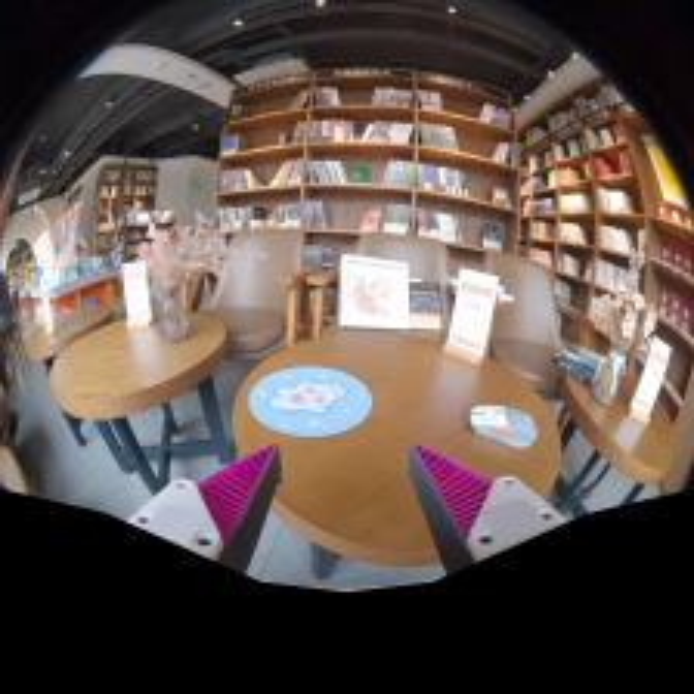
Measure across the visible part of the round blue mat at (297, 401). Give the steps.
Real span ≈ 20.2 cm
Edge pixels: (249, 401), (370, 401)
Span in the image = 370 - 249 = 121 px
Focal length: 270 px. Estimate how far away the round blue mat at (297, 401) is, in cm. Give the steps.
Distance from the camera = focal length * real span / span in the image = 270 * 20.2 / 121 = 45.1 cm
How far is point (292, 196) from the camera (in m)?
2.129
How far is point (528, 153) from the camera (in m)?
2.360
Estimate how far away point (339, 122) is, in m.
1.585
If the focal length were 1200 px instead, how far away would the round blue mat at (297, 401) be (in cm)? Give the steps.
Distance from the camera = focal length * real span / span in the image = 1200 * 20.2 / 121 = 200.3 cm
